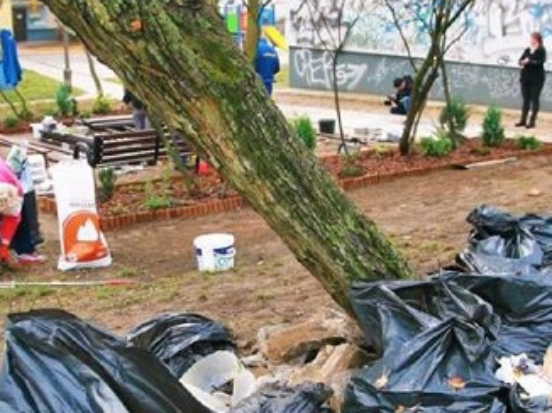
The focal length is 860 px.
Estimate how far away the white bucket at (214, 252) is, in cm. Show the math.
Endpoints: (193, 252), (236, 252)
Physical size ≈ 30.7 cm
Size in the image = 236 - 193 = 43 px
Depth = focal length · physical size / size in the image = 860 · 30.7 / 43 = 614.0 cm
